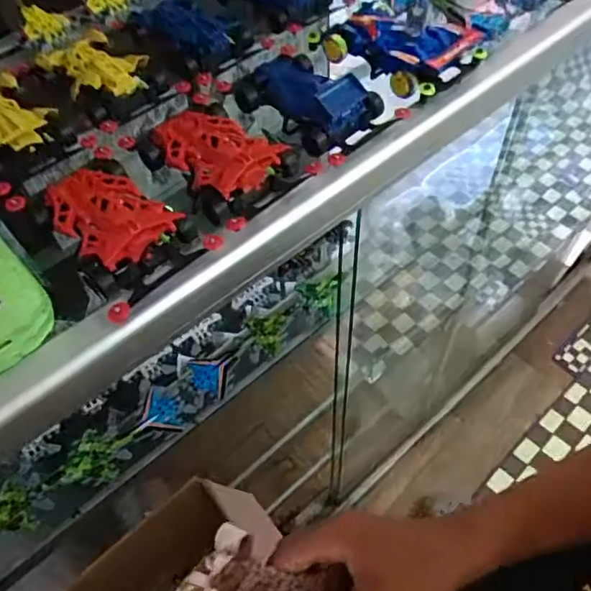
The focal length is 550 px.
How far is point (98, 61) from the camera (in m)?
0.465
